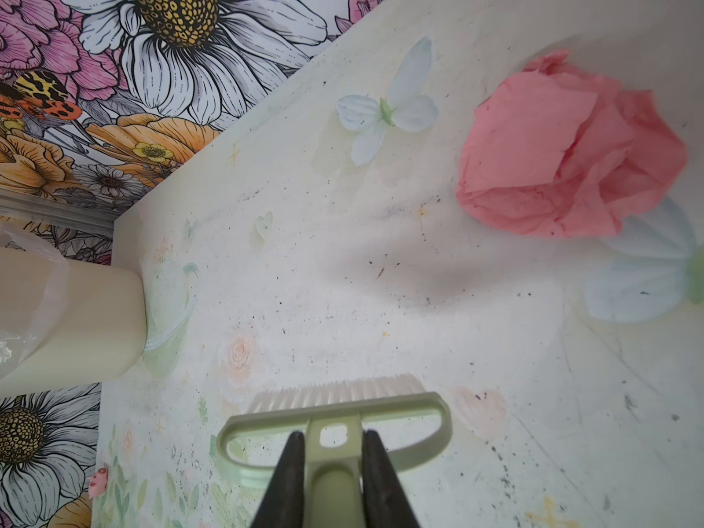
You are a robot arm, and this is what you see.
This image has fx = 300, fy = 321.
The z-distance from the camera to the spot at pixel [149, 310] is 54 centimetres.
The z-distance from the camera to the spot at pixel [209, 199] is 46 centimetres.
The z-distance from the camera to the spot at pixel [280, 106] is 39 centimetres.
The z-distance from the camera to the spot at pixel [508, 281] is 21 centimetres.
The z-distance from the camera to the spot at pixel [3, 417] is 53 centimetres.
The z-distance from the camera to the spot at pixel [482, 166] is 21 centimetres.
